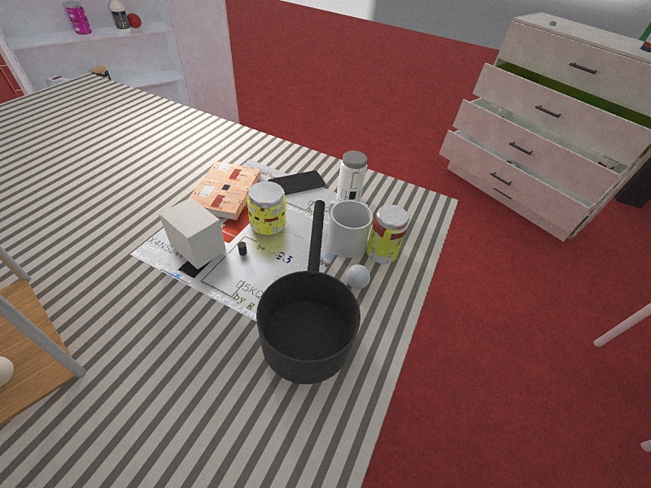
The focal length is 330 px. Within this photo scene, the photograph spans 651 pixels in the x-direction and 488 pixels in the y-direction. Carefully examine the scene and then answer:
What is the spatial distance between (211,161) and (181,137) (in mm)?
170

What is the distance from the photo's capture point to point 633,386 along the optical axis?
1.281 metres

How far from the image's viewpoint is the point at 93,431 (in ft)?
1.604

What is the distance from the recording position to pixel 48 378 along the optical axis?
0.526 meters

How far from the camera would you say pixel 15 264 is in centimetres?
61.3

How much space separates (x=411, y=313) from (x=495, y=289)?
107.6cm

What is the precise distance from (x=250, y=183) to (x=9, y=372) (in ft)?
1.913

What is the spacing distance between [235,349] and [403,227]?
0.395m

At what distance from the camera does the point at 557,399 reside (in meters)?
1.223

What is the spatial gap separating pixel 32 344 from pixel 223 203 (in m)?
0.441

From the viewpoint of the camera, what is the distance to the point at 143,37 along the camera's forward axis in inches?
79.81

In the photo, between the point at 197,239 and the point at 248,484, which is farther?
the point at 197,239

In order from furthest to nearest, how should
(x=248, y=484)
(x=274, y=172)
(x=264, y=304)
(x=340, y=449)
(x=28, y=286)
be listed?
(x=274, y=172), (x=28, y=286), (x=264, y=304), (x=340, y=449), (x=248, y=484)

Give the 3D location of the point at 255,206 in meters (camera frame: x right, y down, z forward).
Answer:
(-0.153, -0.081, 0.724)

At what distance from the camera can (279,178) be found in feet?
3.015

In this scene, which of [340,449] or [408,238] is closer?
[340,449]

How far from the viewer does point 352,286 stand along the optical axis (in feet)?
2.229

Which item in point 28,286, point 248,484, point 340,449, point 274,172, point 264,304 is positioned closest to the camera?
point 248,484

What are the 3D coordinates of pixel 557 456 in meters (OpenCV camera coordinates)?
(0.763, 0.702, 1.096)

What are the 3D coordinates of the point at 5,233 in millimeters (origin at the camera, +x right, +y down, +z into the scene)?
(-697, -24, 724)

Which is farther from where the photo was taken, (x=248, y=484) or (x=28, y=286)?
(x=28, y=286)

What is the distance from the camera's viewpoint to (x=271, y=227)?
760mm

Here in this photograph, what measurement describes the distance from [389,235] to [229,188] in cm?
43.2
